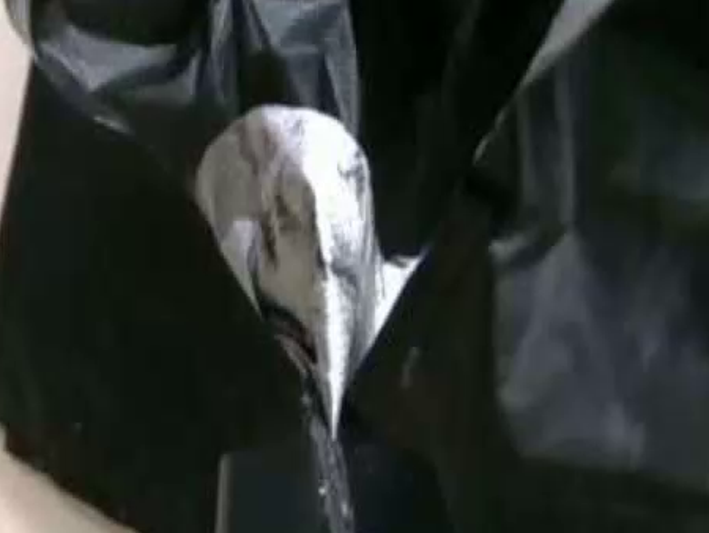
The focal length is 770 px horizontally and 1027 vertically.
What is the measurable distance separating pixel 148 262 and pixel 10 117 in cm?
8.6

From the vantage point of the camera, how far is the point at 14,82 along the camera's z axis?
0.296 m

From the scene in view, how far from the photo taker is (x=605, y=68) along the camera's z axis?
0.229 meters

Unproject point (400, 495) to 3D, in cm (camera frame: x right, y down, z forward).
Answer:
(0.7, 2.7, 11.9)

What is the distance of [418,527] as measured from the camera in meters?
0.115

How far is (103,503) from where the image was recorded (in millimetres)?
285

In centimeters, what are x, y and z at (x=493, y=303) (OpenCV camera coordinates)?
(4.0, 0.9, 23.3)

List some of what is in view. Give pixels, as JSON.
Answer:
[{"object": "trash bag", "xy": [303, 227]}]

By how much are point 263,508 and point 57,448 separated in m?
0.204

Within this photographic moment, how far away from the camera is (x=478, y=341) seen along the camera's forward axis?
0.235 meters

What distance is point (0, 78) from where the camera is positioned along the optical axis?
29.7 centimetres

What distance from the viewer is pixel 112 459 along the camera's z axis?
0.280m

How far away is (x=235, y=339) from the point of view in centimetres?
26.1

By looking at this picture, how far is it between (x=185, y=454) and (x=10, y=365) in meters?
0.079
